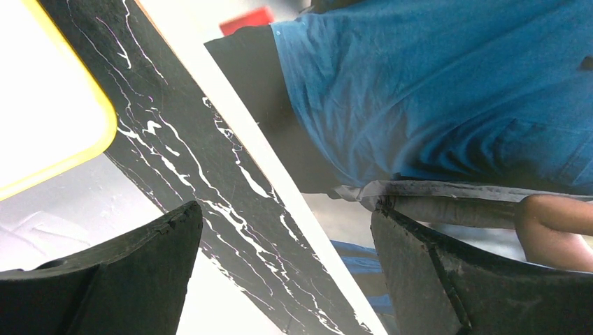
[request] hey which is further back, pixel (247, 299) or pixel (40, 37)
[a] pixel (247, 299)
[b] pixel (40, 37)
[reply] [a] pixel (247, 299)
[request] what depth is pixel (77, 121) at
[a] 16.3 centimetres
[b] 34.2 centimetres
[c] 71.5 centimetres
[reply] [a] 16.3 centimetres
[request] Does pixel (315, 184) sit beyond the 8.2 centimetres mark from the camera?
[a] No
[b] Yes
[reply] [b] Yes
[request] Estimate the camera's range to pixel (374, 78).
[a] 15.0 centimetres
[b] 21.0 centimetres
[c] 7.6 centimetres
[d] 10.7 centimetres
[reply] [d] 10.7 centimetres
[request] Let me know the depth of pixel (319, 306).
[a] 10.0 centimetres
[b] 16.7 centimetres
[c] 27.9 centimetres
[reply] [c] 27.9 centimetres
